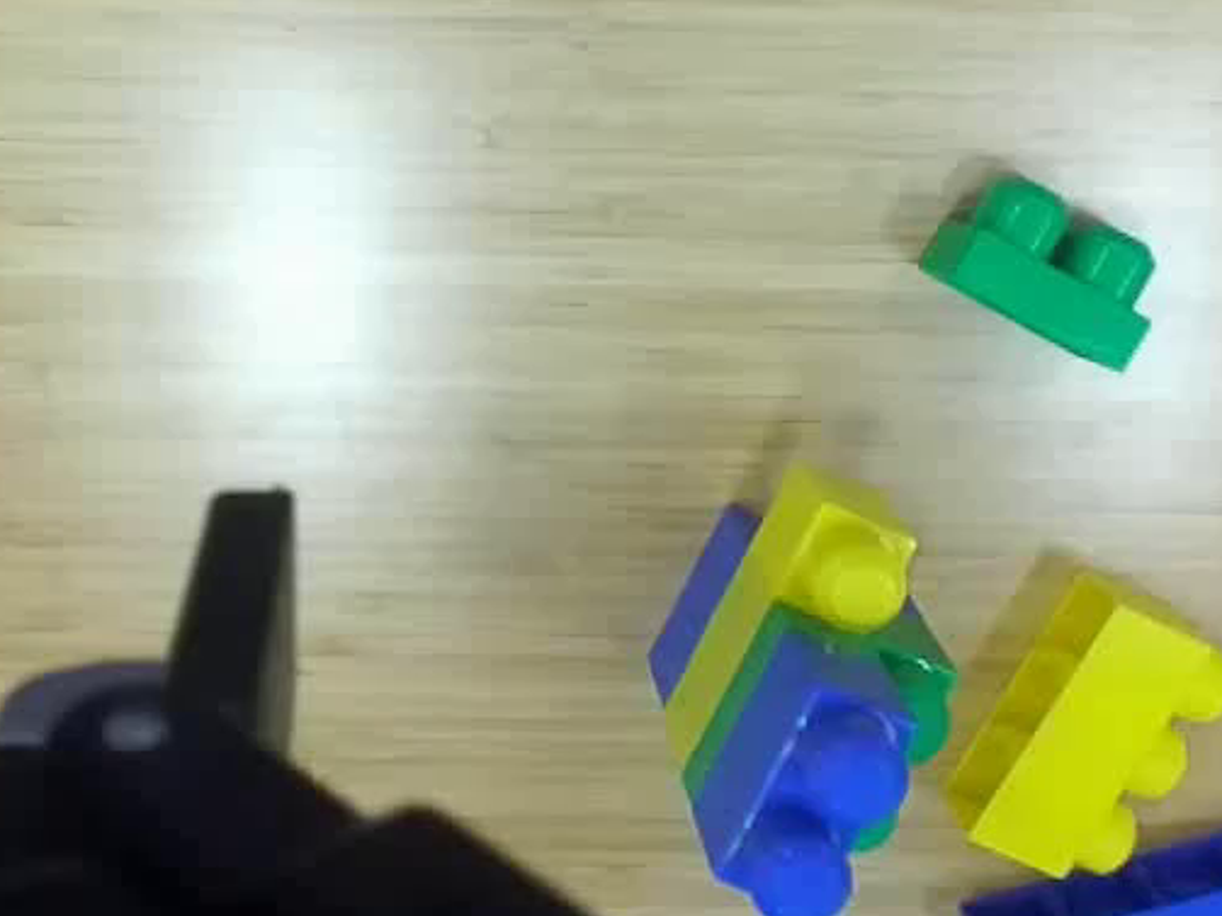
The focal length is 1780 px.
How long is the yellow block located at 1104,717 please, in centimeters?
9.6 cm.

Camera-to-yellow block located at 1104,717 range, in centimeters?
58.0 cm.

